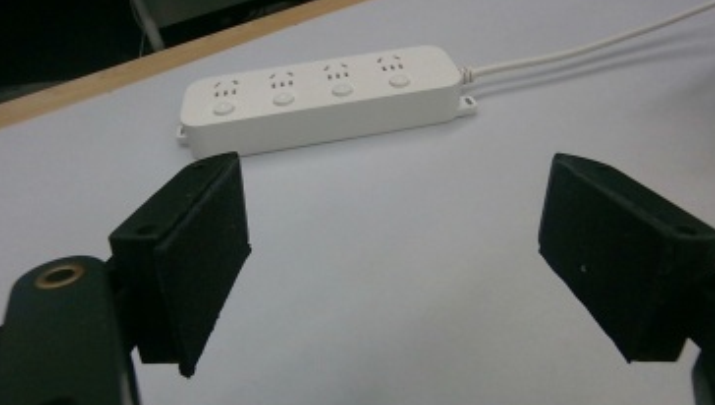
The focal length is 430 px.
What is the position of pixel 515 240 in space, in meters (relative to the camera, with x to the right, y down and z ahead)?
(0.088, 0.021, 0.235)

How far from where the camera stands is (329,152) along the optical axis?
30.8 cm

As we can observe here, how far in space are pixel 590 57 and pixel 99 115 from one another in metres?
0.44

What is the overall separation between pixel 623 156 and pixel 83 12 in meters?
1.94

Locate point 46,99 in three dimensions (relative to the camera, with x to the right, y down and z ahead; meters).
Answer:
(-0.310, -0.103, 0.422)

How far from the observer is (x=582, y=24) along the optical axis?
42.3 centimetres

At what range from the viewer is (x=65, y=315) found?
62mm

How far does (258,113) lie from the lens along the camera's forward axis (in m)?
0.29

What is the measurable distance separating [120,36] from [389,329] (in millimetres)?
1946

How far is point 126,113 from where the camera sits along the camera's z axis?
0.37 meters

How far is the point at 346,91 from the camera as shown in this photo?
300mm

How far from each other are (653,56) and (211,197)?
0.42 m

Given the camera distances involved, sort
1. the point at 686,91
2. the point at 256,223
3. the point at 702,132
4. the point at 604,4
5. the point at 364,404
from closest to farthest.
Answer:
the point at 364,404
the point at 256,223
the point at 702,132
the point at 686,91
the point at 604,4

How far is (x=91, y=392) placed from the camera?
5.0 centimetres

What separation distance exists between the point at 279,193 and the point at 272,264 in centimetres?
5.8

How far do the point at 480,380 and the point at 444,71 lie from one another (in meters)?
0.22

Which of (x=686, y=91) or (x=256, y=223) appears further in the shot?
(x=686, y=91)

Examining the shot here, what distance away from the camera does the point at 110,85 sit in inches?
17.20

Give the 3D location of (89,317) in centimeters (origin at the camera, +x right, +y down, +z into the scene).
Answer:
(-3.9, 1.7, 6.2)

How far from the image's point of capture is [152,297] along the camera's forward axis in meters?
0.07

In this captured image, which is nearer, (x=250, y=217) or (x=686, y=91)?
(x=250, y=217)

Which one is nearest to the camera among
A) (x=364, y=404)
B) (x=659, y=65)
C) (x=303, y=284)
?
(x=364, y=404)

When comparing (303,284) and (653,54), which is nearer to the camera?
(303,284)
